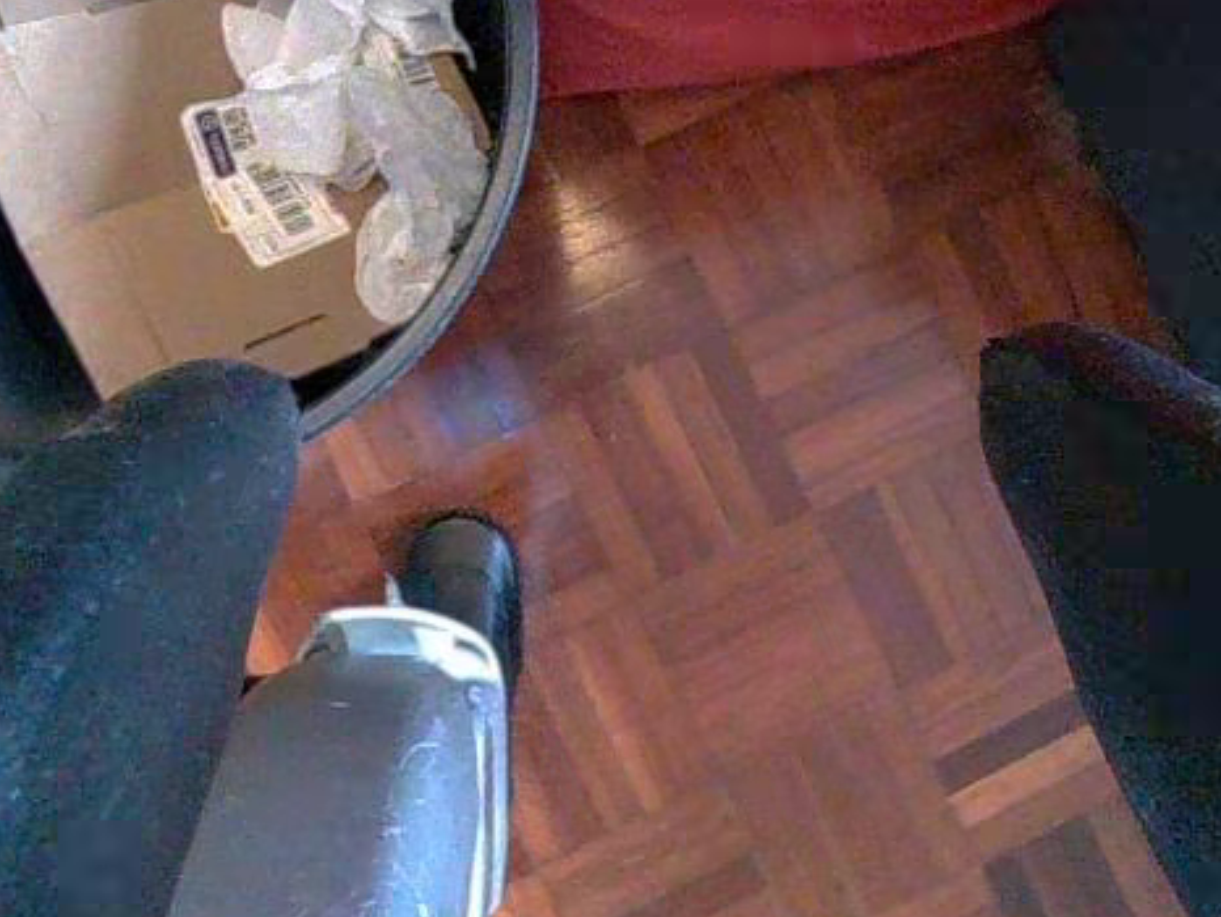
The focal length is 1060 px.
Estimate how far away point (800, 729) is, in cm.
65.6
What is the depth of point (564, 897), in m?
0.657
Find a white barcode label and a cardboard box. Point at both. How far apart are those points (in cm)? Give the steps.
White barcode label: pixel (281, 213), depth ≈ 48.2 cm
Cardboard box: pixel (72, 43), depth ≈ 45.8 cm
Gap across the image ≈ 10.9 cm
Depth gap = 48.2 − 45.8 = 2.4 cm
Straight-line distance = √(gap across the image² + depth gap²) = √(10.9² + 2.4²) = 11.2 cm
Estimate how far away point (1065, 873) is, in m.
0.675
